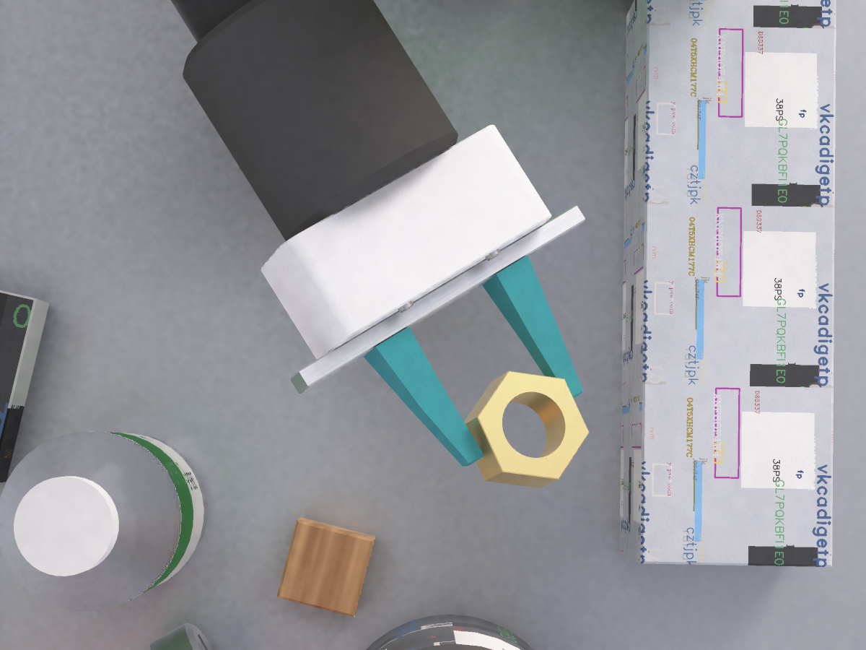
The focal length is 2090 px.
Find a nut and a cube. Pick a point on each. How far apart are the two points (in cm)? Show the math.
Nut: pixel (554, 417), depth ≈ 65.8 cm
Cube: pixel (326, 567), depth ≈ 75.0 cm
Difference in the image plane ≈ 9.6 cm
Depth difference = 75.0 - 65.8 = 9.2 cm
Distance = √(difference in the image plane² + depth difference²) = √(9.6² + 9.2²) = 13.3 cm
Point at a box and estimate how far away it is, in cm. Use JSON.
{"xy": [728, 283], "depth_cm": 71.0}
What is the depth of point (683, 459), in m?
0.706
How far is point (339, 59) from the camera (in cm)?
63.2
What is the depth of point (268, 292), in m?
0.785
